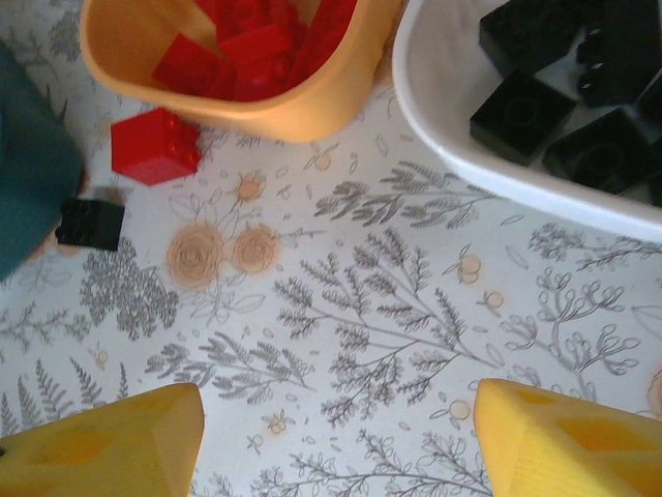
Prompt: If the gripper had to move its fingertip point to the black bricks, what x, y, z displacement in cm along the camera axes (x right, y forward, z up) would that be?
Response: (8.3, 8.6, 9.8)

